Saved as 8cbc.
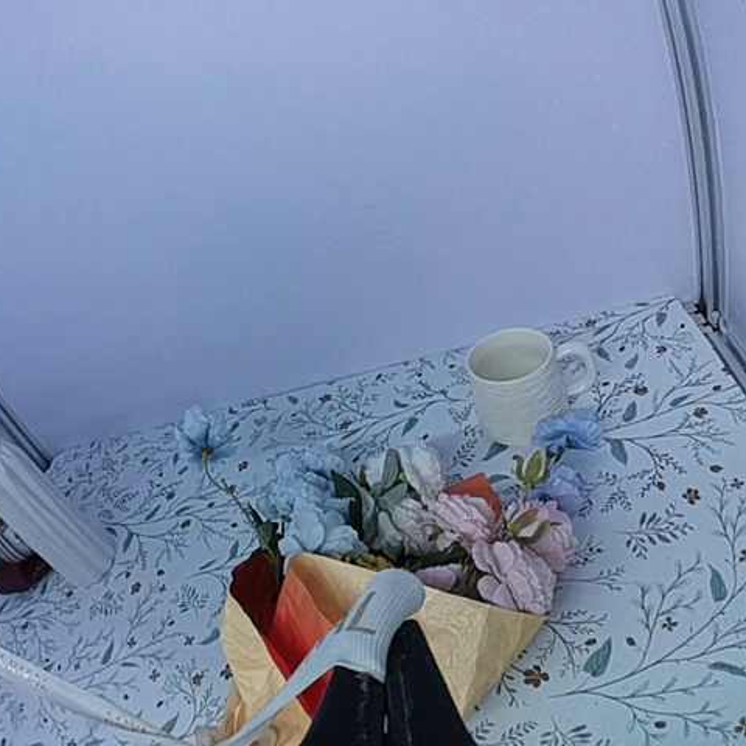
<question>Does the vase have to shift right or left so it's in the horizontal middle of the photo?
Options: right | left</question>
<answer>right</answer>
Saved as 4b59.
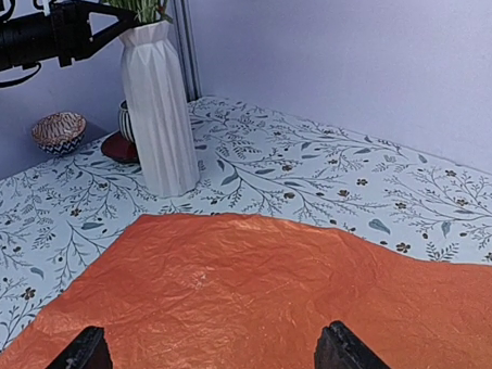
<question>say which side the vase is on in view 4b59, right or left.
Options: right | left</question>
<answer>left</answer>
